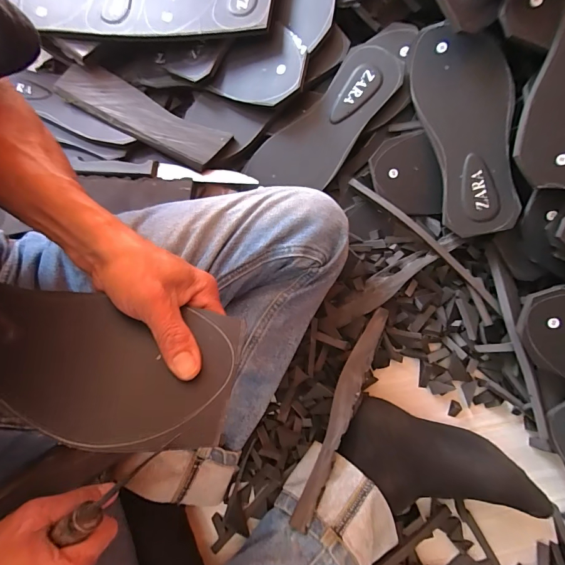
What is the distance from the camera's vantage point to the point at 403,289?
44.5 centimetres

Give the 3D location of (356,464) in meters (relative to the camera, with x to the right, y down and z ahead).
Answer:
(0.080, 0.196, 0.381)

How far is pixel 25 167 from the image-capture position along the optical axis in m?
0.263

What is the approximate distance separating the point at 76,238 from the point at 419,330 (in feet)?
1.268

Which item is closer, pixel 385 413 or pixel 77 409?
pixel 77 409

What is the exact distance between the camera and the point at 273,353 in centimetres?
39.1

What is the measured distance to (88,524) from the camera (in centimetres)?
24.4

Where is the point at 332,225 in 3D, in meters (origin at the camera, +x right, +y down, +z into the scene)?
(0.051, -0.058, 0.360)

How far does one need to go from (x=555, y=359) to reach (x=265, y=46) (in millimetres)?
506

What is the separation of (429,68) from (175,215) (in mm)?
350

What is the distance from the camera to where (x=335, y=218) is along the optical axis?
36.3 cm

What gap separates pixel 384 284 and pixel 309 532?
28.0 centimetres

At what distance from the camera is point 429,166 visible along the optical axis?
0.432 m

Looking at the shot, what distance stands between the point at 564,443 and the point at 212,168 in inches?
21.05

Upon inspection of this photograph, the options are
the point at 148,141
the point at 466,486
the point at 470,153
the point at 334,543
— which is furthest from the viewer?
the point at 148,141

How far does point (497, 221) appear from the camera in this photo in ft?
1.338

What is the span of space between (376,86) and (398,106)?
1.46 inches

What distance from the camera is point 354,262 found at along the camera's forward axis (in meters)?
0.463

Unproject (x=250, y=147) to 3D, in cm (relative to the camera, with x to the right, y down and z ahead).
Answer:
(-4.4, -18.3, 48.0)

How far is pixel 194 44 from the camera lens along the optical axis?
0.467 metres

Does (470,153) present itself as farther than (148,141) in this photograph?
No

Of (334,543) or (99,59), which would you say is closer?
(334,543)

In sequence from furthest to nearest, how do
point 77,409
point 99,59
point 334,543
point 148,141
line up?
1. point 99,59
2. point 148,141
3. point 334,543
4. point 77,409
